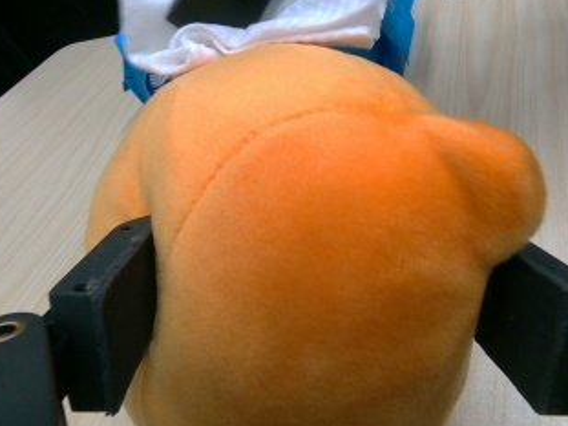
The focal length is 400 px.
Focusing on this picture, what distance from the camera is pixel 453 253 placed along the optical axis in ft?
0.204

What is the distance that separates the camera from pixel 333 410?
0.214ft

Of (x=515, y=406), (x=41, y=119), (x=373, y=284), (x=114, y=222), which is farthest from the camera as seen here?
(x=41, y=119)

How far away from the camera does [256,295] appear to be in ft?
0.204

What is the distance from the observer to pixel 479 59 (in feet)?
0.871

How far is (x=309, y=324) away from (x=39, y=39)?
1582 mm

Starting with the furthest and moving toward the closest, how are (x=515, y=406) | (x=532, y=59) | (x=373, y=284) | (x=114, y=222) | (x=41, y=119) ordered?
(x=41, y=119)
(x=532, y=59)
(x=515, y=406)
(x=114, y=222)
(x=373, y=284)

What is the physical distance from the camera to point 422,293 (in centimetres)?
6.2

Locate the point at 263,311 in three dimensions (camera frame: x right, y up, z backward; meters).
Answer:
(-0.003, -0.016, -0.062)

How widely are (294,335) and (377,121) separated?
3.6 centimetres

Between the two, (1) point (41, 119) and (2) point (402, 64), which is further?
(1) point (41, 119)

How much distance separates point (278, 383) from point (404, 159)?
4.0 cm

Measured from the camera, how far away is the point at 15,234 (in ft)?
0.899

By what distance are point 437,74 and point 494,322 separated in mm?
226

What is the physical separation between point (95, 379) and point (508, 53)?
0.297 metres

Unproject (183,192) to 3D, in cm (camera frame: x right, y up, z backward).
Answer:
(-1.7, 0.3, -6.6)

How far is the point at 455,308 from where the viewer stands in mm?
65

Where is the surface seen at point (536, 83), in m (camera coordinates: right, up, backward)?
(0.148, 0.076, -0.236)

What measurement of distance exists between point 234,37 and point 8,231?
10.13 inches

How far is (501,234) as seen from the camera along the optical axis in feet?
0.206

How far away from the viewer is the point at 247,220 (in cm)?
6.2

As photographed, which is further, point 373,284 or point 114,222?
point 114,222

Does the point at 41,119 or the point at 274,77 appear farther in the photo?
the point at 41,119
